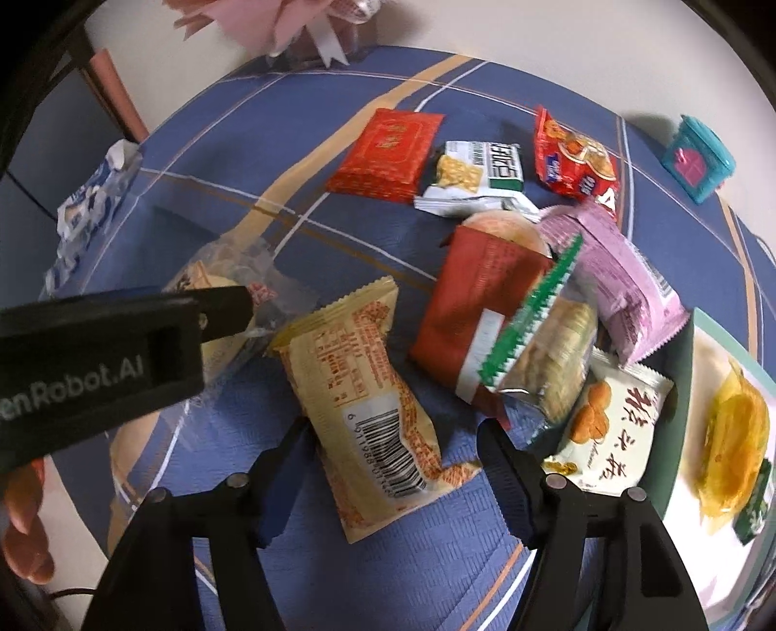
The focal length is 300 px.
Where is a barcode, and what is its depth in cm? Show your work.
Pixel: (383, 448)
Opposite edges: (370, 463), (407, 449)
Apparent span = √((407 − 370)² + (463 − 449)²) = 40 px
Actual span ≈ 1.3 cm
Distance from the camera = focal length × actual span ÷ apparent span = 300 × 1.3 ÷ 40 = 9.8 cm
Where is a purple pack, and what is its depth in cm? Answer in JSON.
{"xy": [642, 312], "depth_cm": 10.7}
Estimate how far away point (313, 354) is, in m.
0.102
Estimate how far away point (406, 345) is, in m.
0.142
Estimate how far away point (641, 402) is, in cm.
10.7
